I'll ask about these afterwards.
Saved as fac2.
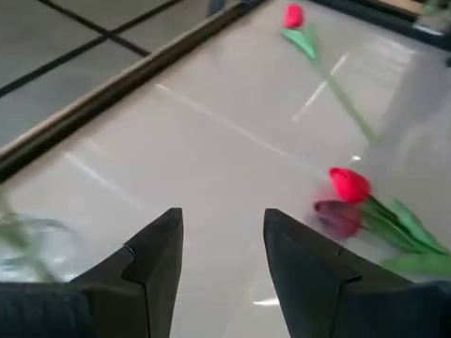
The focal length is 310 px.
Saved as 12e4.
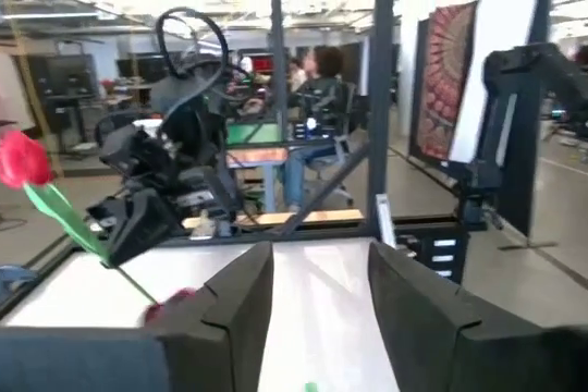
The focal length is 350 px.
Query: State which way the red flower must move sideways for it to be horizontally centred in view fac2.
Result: left
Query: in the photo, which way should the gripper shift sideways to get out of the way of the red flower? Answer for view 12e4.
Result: right
